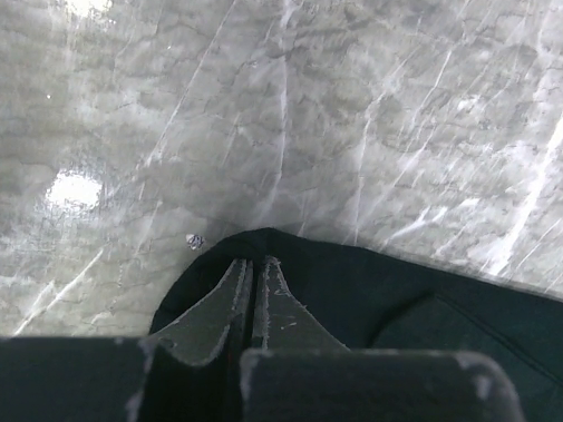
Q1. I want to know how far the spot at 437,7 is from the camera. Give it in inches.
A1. roughly 6.1 in

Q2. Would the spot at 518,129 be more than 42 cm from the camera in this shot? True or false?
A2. false

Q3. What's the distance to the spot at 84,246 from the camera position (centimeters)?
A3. roughly 15.7 cm

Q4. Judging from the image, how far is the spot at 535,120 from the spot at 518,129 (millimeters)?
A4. roughly 8 mm

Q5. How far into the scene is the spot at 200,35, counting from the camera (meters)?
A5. roughly 0.139 m

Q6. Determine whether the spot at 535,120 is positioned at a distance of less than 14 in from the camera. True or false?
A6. true

